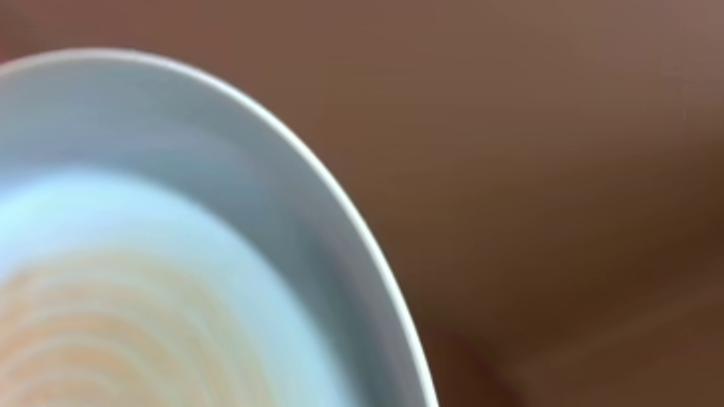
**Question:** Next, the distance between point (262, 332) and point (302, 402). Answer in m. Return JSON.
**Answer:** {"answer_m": 0.015}

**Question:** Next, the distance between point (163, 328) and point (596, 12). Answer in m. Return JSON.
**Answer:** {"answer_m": 0.457}

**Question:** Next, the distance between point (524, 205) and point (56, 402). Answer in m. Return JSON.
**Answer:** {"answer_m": 0.561}

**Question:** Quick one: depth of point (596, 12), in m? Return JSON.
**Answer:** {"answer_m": 0.489}

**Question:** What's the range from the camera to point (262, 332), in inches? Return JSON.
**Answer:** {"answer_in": 4.7}

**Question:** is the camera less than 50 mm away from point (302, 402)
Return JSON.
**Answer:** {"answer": false}

